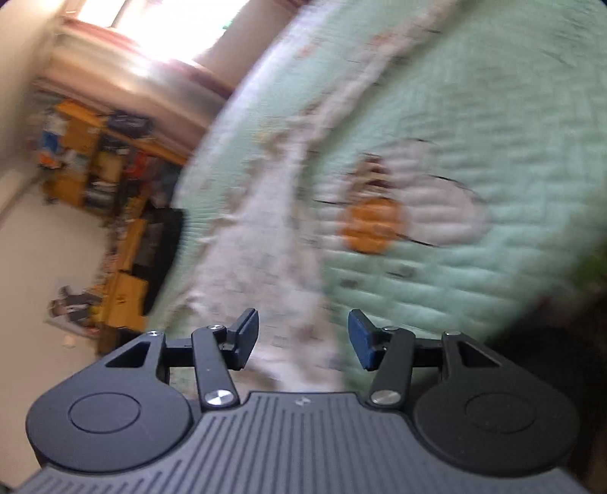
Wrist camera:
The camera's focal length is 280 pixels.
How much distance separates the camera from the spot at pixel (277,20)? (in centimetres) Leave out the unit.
185.6
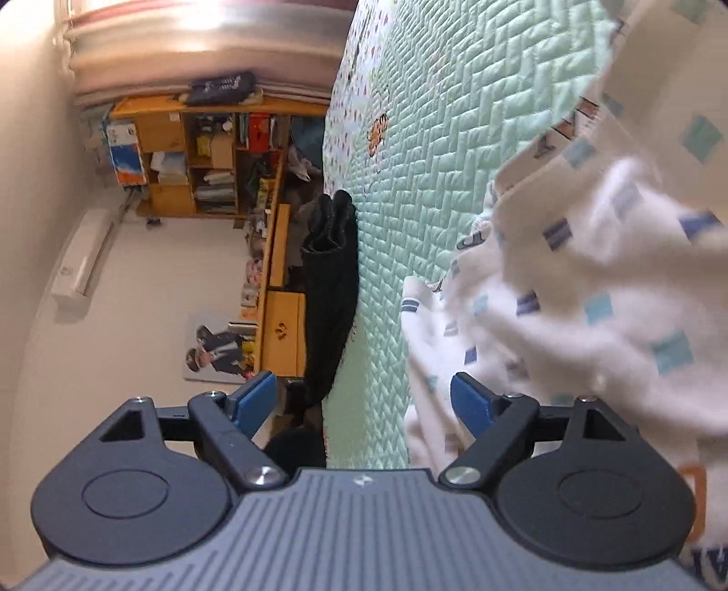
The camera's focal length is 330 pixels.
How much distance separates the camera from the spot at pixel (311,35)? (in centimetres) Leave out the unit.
152.8
